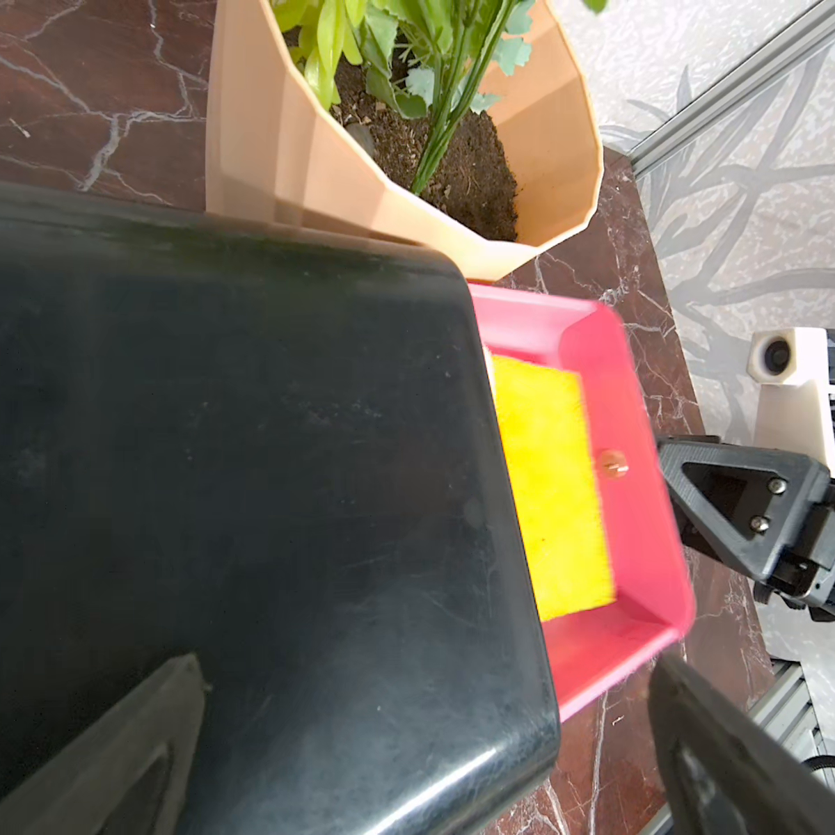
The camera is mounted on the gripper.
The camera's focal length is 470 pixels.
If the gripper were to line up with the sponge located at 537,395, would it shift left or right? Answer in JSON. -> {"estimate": "right"}
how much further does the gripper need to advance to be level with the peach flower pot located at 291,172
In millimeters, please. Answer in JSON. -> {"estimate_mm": 148}
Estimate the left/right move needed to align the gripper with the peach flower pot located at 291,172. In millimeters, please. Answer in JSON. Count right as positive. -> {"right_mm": -52}
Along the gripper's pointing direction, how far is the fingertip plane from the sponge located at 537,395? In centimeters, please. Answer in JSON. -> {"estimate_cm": 18.5}
